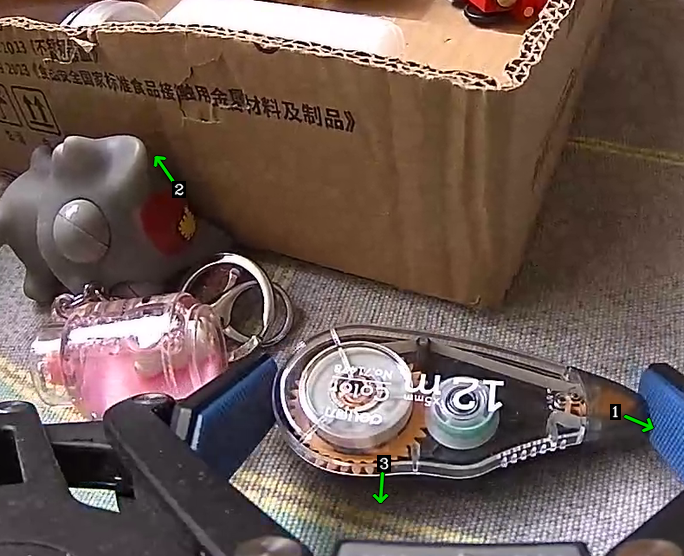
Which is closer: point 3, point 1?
Point 1
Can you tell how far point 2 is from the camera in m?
~0.187 metres
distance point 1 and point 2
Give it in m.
~0.153 metres
